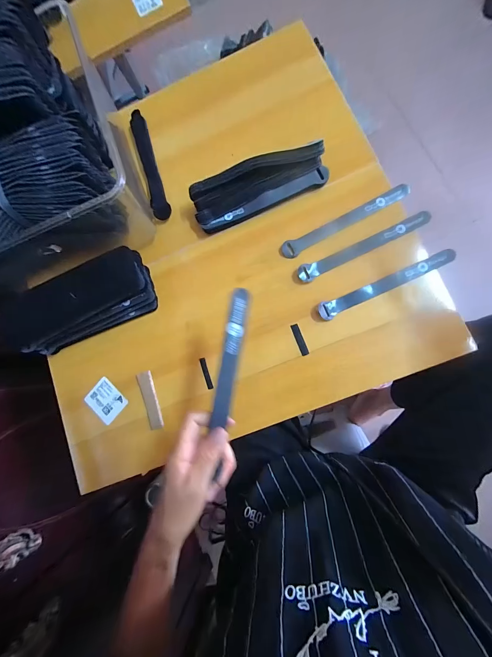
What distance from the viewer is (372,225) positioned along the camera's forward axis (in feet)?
1.291

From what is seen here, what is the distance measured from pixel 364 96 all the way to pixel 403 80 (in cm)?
16.6

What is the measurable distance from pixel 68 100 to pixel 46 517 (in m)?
0.623

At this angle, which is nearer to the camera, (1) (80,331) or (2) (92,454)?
(1) (80,331)

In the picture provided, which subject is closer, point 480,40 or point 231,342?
point 231,342

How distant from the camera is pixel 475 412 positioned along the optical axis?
41.8 centimetres

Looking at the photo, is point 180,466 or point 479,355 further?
point 479,355

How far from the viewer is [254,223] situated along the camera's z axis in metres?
0.418

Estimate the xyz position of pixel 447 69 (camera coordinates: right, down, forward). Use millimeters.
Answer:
(835, -1070, 1122)

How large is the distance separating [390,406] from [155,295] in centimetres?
57.7

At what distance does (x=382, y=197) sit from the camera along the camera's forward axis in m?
0.398

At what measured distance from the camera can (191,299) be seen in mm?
427

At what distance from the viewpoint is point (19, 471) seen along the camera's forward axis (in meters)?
0.434

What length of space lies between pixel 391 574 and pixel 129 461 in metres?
0.515

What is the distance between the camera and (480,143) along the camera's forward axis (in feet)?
4.077

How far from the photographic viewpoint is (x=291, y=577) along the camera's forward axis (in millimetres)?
238

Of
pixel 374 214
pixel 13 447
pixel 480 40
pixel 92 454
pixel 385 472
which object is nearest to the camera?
pixel 385 472

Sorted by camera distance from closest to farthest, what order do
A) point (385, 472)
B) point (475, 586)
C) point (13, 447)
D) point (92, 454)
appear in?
point (475, 586)
point (385, 472)
point (13, 447)
point (92, 454)

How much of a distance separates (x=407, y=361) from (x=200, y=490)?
294 millimetres

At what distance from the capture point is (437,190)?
0.844m

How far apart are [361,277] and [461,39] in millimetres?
1387

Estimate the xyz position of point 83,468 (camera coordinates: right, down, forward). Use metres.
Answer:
(-0.321, 0.276, 0.536)

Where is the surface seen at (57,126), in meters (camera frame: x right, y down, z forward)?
(-0.227, -0.243, 0.326)
